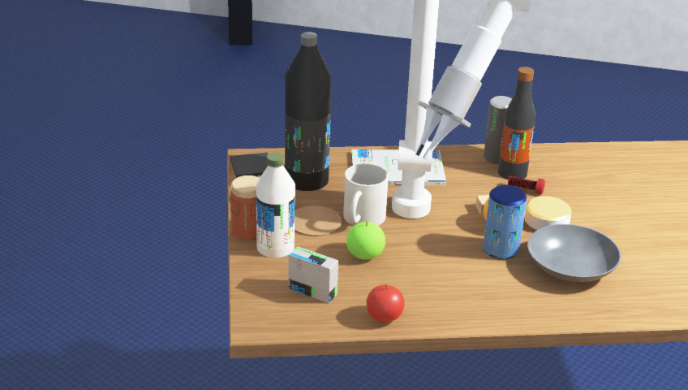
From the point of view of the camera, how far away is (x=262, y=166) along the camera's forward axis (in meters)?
2.21

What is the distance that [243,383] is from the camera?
306.1 cm

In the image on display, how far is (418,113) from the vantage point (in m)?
1.99

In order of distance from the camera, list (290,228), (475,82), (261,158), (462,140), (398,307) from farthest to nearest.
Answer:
(462,140) > (261,158) > (290,228) > (398,307) > (475,82)

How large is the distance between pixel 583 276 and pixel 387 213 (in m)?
0.41

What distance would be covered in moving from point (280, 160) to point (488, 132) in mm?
549

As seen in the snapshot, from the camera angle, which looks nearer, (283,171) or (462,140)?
(283,171)

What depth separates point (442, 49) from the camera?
16.456 feet

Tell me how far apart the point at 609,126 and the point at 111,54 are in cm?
216.8

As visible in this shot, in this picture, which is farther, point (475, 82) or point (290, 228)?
point (290, 228)

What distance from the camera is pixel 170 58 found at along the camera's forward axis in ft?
15.88

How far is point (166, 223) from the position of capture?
3.73 m

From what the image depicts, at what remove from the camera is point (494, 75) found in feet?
15.77

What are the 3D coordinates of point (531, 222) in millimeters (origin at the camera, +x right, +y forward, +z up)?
(352, 2061, -51)

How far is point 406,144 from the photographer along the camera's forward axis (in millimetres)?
2027

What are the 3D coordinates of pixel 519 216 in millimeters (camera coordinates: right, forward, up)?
(309, 1936, -38)

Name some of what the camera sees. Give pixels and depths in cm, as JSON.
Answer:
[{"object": "bolt", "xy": [527, 184], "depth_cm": 217.1}, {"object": "tile", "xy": [249, 164], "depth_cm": 221.9}]

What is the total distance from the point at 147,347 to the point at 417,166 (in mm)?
1434
